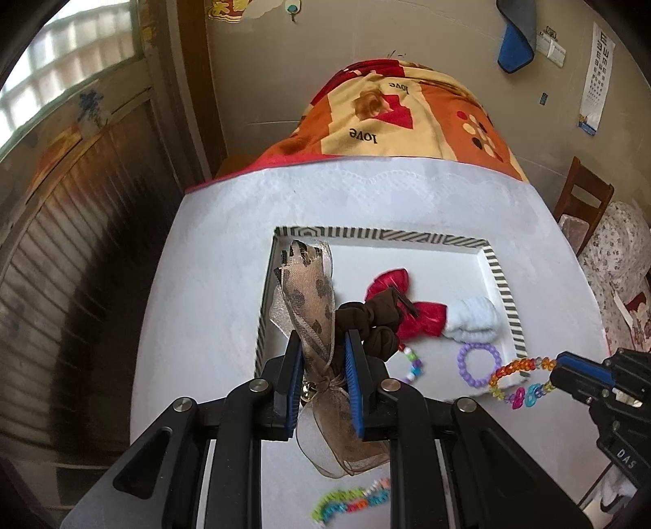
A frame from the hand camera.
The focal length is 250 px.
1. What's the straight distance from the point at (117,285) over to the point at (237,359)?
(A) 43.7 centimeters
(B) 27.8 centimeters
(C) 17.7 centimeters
B
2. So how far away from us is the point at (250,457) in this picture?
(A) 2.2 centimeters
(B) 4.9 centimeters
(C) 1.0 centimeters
B
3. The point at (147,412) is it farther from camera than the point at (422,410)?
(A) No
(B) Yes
B
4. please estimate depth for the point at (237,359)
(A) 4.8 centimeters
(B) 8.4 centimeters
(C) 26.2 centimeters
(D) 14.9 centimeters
C
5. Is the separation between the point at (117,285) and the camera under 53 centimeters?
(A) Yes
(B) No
A
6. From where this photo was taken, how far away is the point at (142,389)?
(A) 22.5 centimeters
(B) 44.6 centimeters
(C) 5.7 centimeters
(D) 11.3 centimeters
A
